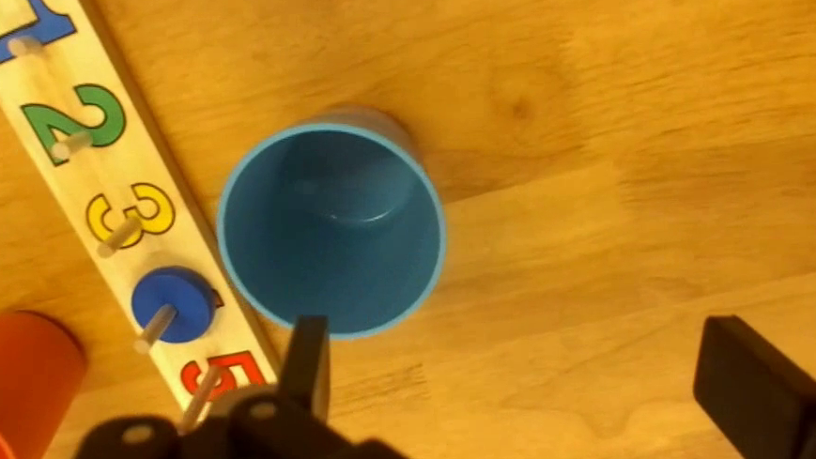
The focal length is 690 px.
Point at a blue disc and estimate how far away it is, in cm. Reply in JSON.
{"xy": [174, 286], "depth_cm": 31.4}
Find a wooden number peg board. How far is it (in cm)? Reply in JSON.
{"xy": [28, 25], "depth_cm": 27.8}
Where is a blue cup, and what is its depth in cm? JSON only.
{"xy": [332, 235], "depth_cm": 30.9}
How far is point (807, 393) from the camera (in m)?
0.126
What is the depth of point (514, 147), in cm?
29.9
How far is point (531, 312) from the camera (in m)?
0.331
